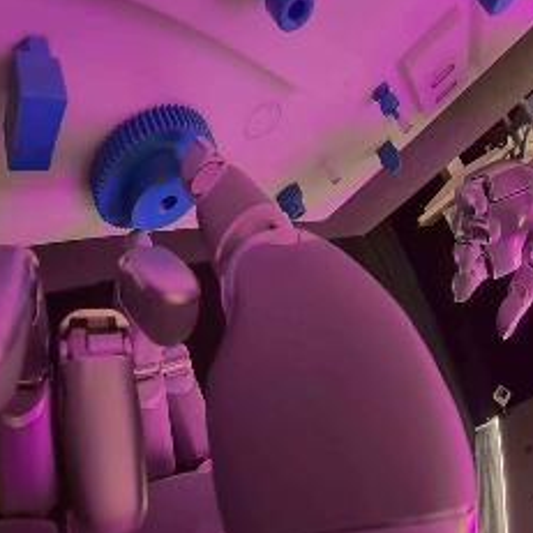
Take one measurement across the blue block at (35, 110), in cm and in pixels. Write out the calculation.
True span ≈ 3.0 cm
Edge pixels: (35, 38), (35, 169)
Apparent span = 169 - 38 = 131 px
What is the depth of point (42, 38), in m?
0.07
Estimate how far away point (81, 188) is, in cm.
12.6
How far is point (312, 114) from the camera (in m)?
0.17
